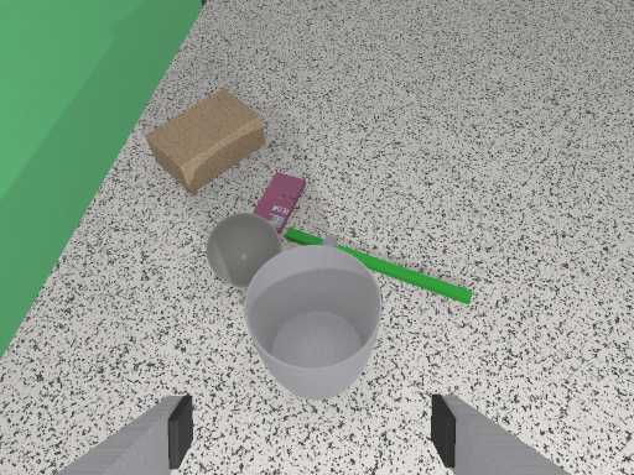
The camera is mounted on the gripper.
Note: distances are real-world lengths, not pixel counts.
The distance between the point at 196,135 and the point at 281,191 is 107 mm.
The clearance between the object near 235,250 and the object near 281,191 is 18 mm.
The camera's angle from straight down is 34°.
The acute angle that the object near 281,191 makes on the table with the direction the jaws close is 68°.
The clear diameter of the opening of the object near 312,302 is 89 mm.
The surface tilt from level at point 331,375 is 89°.
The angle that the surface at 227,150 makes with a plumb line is 0°.
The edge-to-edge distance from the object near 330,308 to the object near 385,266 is 34 mm.
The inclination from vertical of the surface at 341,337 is 90°.
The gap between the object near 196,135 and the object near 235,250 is 83 mm.
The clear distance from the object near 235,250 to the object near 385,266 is 20 mm.
